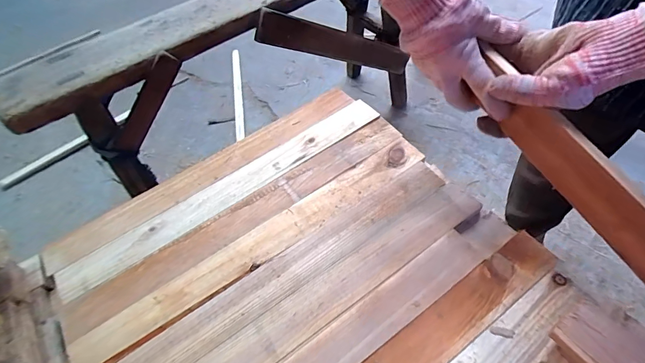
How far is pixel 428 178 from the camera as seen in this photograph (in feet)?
1.683

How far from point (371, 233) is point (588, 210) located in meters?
0.228

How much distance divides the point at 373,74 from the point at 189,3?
0.671 metres

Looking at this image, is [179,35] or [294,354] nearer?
[294,354]

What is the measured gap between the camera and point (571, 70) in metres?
0.342

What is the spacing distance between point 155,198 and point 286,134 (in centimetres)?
21.2

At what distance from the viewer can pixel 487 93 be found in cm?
38.8

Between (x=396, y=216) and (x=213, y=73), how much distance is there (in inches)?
43.77

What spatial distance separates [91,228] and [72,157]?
81.5cm

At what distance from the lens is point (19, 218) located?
1.005m

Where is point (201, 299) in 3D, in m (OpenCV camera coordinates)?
(-0.143, 0.139, 0.441)

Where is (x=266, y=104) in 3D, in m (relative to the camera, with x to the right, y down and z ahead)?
(-0.190, -0.260, 1.272)

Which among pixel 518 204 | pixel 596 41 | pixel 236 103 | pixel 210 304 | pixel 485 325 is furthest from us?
pixel 236 103

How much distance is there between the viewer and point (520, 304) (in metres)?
0.405

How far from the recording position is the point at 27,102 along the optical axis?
2.130 ft

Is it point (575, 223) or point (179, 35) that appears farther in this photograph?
point (575, 223)

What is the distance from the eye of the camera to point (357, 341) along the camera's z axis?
1.300 feet

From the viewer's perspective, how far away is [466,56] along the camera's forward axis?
1.283ft

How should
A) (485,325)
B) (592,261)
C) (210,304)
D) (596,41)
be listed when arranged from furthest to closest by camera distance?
(592,261)
(210,304)
(485,325)
(596,41)

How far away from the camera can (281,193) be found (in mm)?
520

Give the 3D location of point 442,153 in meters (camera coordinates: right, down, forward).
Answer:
(0.338, -0.080, 1.051)

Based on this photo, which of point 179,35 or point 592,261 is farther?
point 592,261

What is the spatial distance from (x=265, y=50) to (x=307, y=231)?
1.046 meters
